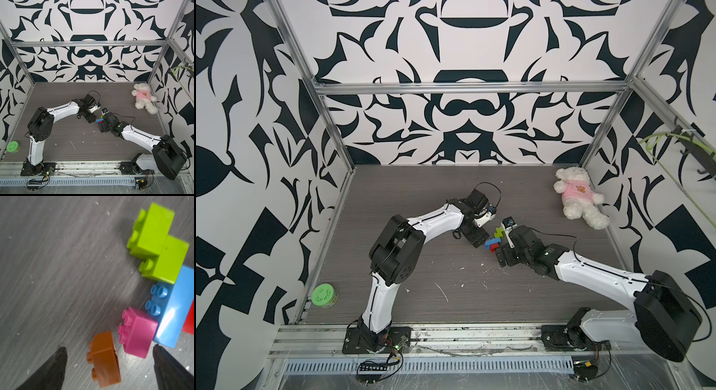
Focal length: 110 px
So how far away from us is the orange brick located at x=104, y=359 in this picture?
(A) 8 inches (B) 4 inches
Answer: B
